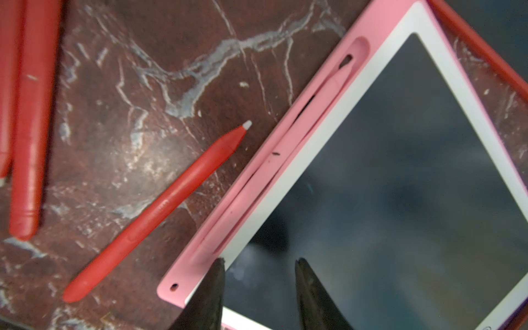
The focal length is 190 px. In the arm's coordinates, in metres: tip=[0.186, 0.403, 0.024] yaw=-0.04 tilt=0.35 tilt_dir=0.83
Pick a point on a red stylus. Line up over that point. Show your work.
Red stylus: at (159, 208)
Spot straight below the gripper: (257, 258)
Gap right in the picture ≈ -0.046 m
Gap up in the picture ≈ 0.032 m
Picture right, in the arm's axes = (cos(yaw), sin(yaw)) = (cos(-0.04), sin(-0.04)) = (0.999, -0.040)
Picture up, in the arm's axes = (-sin(yaw), cos(yaw)) = (0.040, 0.999)
Move = gap right * picture right + gap up * picture up = -0.046 * (0.999, -0.040) + 0.032 * (0.040, 0.999) = (-0.045, 0.034) m
New position = tip + move = (0.186, 0.403) + (-0.045, 0.034) = (0.141, 0.437) m
Distance to move = sqrt((-0.045)^2 + 0.034^2) = 0.056 m
Lined up before moving (within 0.02 m)? 0.056 >= 0.02, so no
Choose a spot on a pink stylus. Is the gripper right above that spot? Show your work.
Pink stylus: at (278, 159)
Spot straight below the gripper: (257, 258)
Gap right in the picture ≈ 0.010 m
Gap up in the picture ≈ 0.052 m
Picture right, in the arm's axes = (cos(yaw), sin(yaw)) = (cos(-0.04), sin(-0.04)) = (0.999, -0.040)
Picture up, in the arm's axes = (-sin(yaw), cos(yaw)) = (0.040, 0.999)
Move = gap right * picture right + gap up * picture up = 0.010 * (0.999, -0.040) + 0.052 * (0.040, 0.999) = (0.012, 0.052) m
New position = tip + move = (0.186, 0.403) + (0.012, 0.052) = (0.198, 0.455) m
Distance to move = sqrt(0.012^2 + 0.052^2) = 0.053 m
Lined up (within 0.02 m)? 0.053 >= 0.02, so no
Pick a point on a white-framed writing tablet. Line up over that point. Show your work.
White-framed writing tablet: at (400, 183)
Spot straight below the gripper: (257, 258)
Gap right in the picture ≈ 0.086 m
Gap up in the picture ≈ 0.035 m
Picture right, in the arm's axes = (cos(yaw), sin(yaw)) = (cos(-0.04), sin(-0.04)) = (0.999, -0.040)
Picture up, in the arm's axes = (-sin(yaw), cos(yaw)) = (0.040, 0.999)
Move = gap right * picture right + gap up * picture up = 0.086 * (0.999, -0.040) + 0.035 * (0.040, 0.999) = (0.087, 0.032) m
New position = tip + move = (0.186, 0.403) + (0.087, 0.032) = (0.273, 0.435) m
Distance to move = sqrt(0.087^2 + 0.032^2) = 0.093 m
Lined up before moving (within 0.02 m)? 0.093 >= 0.02, so no
